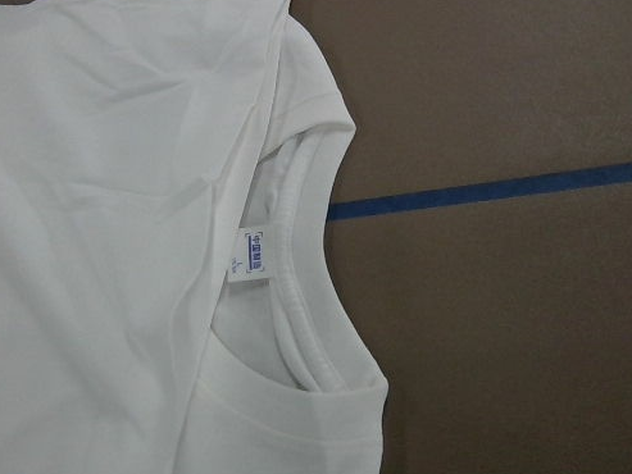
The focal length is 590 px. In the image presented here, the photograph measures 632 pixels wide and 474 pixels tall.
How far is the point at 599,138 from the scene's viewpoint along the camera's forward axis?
11.32 inches

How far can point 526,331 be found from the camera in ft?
0.856

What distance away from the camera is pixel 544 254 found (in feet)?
0.894

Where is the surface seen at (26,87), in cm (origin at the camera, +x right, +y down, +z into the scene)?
(-20.7, -10.7, 43.0)

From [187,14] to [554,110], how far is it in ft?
0.838

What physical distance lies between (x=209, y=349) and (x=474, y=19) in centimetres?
23.7

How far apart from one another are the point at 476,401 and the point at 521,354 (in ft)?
0.094

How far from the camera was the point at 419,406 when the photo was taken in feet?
0.858

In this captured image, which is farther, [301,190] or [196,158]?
[196,158]

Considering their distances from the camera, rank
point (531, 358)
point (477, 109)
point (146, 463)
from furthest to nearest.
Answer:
1. point (477, 109)
2. point (146, 463)
3. point (531, 358)

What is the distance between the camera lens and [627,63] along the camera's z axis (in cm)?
30.0

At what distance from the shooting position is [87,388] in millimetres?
306

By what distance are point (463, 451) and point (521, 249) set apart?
0.095m

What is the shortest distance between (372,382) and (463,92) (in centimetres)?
16.4

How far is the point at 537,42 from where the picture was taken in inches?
12.61

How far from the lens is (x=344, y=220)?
0.310 metres

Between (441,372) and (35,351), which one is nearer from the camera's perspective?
(441,372)

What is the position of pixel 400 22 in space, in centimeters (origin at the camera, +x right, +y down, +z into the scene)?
(5.1, -13.0, 35.4)

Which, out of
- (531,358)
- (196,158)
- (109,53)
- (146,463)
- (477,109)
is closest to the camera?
(531,358)

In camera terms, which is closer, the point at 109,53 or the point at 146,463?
the point at 146,463

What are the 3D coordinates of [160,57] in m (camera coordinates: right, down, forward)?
(-0.105, -0.122, 0.404)

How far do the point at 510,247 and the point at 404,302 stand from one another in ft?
0.186

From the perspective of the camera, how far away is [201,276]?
31.3 centimetres
